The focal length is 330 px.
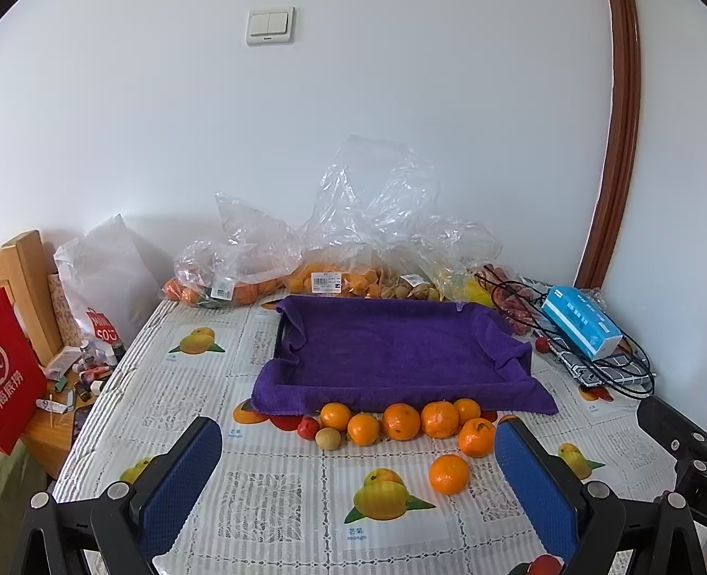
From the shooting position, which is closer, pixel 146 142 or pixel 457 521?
pixel 457 521

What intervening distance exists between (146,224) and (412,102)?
61.0 cm

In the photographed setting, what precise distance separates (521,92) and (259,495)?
0.801 m

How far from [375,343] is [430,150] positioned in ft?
1.290

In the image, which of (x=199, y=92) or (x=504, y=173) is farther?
(x=504, y=173)

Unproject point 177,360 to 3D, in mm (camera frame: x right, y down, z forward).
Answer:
(-249, 97, 407)

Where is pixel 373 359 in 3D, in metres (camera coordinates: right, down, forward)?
(0.027, 0.099, 0.441)

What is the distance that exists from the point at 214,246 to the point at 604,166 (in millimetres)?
867

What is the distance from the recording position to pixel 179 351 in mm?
425

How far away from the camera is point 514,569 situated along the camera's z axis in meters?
0.184

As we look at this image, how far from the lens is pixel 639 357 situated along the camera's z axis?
1.572 ft

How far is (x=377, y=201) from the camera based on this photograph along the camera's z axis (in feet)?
1.656

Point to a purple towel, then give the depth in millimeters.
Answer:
[396,352], 458 millimeters

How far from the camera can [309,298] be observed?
516 millimetres

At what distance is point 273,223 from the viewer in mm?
465

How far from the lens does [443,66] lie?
517 mm

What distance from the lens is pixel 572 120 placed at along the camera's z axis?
55.2 centimetres

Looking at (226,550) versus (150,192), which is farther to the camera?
(150,192)
